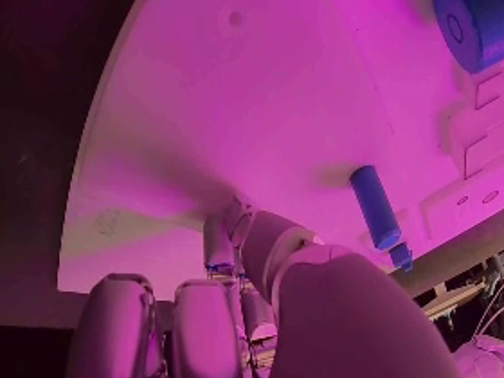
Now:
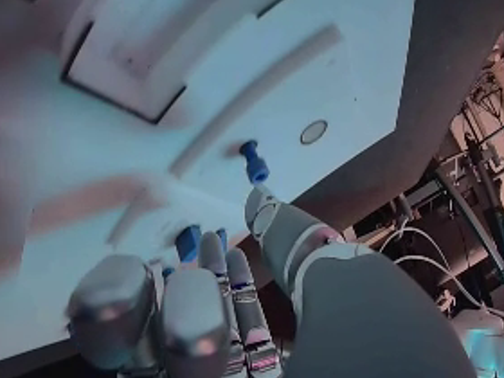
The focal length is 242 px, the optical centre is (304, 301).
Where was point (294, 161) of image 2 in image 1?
[468, 213]
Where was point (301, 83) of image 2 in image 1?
[496, 170]
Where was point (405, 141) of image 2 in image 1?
out of view
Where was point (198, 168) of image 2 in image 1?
[435, 205]
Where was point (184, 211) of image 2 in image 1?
[407, 231]
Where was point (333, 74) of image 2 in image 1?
out of view
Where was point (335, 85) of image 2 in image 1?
out of view
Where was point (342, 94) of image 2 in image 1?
out of view
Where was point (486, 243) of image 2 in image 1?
out of view
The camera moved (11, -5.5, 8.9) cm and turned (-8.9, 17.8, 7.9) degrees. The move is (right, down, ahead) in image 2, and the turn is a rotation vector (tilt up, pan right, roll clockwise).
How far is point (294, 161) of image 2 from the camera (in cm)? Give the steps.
In image 1: (468, 213)
Lens distortion: too large to triangulate
Estimated depth ~ 18.7 cm
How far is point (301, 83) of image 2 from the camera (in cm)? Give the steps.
In image 1: (496, 170)
Lens distortion: too large to triangulate
Estimated depth ~ 11.4 cm
